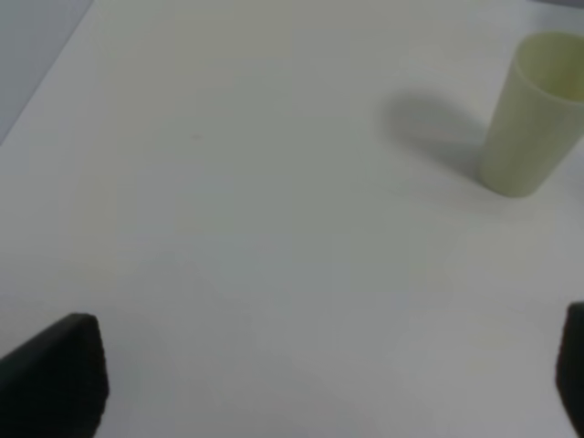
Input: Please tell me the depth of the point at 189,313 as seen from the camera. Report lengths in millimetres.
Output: 377 millimetres
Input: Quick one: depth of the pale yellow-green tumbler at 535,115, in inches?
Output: 14.8 inches
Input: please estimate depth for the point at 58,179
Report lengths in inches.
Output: 17.9 inches
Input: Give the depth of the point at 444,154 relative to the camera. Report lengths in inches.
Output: 19.2 inches
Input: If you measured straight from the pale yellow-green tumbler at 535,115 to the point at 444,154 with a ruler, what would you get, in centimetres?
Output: 11.6 centimetres
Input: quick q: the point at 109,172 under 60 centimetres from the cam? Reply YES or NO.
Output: YES
